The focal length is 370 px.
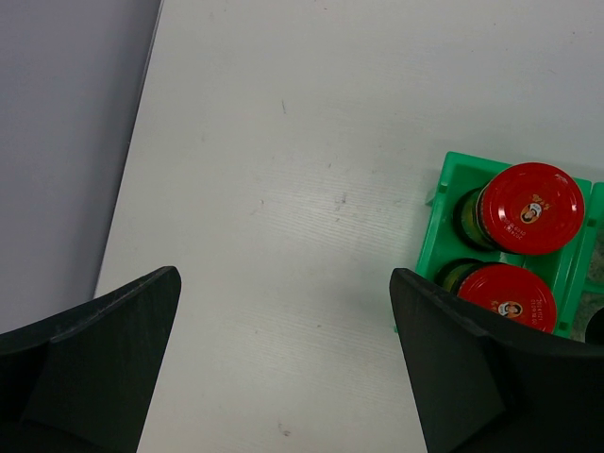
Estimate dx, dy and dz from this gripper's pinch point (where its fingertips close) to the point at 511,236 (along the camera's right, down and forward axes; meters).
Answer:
(0.156, -0.014, 0.109)

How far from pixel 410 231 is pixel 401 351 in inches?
5.18

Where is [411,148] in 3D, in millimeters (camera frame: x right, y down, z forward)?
(126, -93, 409)

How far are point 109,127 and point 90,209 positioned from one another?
4.40 inches

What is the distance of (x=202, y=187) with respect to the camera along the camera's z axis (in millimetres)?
458

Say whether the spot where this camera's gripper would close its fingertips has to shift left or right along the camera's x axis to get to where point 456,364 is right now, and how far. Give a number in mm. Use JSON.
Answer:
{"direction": "right", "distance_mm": 44}

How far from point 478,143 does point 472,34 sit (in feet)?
0.402

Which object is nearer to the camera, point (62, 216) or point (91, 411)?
point (91, 411)

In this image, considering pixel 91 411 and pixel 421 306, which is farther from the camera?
pixel 421 306

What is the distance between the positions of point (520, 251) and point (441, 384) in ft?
0.659

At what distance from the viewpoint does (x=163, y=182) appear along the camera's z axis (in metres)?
0.469

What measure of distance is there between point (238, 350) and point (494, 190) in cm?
32.5

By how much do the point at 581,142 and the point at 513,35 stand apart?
0.134m

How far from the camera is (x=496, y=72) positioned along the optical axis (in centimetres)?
39.4

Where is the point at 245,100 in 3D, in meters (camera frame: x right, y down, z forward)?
(-0.065, -0.162, 0.451)

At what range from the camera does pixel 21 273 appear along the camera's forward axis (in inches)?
16.15

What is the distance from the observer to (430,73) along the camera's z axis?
1.340 feet

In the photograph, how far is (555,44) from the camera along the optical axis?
384 millimetres

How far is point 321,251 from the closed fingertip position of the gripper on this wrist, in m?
0.277

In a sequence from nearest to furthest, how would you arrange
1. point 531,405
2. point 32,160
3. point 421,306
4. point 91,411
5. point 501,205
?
1. point 531,405
2. point 91,411
3. point 421,306
4. point 501,205
5. point 32,160

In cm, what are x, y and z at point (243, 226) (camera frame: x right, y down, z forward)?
(-6.7, -0.8, 44.5)

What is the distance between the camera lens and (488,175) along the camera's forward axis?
321mm

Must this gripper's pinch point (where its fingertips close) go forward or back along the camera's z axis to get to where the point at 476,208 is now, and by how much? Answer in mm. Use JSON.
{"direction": "forward", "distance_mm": 135}

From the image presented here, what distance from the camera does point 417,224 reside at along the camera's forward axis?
40.5cm

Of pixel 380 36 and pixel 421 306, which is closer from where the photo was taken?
pixel 421 306

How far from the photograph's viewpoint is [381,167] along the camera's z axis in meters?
0.415

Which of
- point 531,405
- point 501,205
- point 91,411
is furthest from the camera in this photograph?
point 501,205
